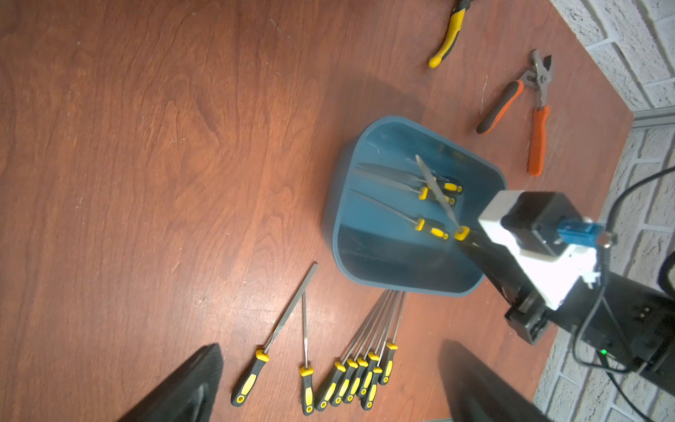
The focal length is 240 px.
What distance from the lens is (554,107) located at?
443 mm

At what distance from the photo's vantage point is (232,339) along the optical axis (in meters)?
0.273

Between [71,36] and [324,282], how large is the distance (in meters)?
0.313

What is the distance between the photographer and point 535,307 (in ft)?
0.733

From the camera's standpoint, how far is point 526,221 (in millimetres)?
180

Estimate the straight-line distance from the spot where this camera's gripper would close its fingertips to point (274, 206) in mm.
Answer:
194

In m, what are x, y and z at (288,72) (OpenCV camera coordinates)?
(-0.046, -0.143, 0.250)

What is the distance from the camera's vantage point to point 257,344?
286mm

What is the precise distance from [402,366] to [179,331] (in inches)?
13.05

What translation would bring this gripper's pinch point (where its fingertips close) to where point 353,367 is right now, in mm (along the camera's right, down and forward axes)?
(31, 149, 241)

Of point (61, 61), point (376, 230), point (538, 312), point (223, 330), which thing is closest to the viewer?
point (61, 61)

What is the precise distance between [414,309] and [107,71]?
0.444 m

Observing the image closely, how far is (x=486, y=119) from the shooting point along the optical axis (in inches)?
13.94

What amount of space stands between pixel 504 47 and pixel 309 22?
1.049 feet

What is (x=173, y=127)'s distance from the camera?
220 mm

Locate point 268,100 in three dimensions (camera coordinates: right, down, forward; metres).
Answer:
(-0.066, -0.115, 0.247)

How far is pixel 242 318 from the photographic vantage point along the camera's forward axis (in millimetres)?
274

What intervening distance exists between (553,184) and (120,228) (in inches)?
27.57

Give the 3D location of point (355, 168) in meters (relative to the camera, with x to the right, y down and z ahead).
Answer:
(0.029, -0.056, 0.291)

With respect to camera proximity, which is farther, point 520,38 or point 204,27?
point 520,38

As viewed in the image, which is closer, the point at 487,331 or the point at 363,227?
the point at 363,227

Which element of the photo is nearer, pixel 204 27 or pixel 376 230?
pixel 204 27

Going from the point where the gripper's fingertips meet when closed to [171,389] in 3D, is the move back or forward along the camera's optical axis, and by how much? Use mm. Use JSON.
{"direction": "back", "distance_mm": 29}

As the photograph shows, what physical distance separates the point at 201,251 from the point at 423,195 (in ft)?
0.932

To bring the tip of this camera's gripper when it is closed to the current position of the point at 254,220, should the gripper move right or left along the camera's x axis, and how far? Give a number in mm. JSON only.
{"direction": "left", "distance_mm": 86}

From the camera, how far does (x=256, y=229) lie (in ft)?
0.865

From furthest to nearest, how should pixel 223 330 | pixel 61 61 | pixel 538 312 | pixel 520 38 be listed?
pixel 520 38 > pixel 223 330 > pixel 538 312 > pixel 61 61
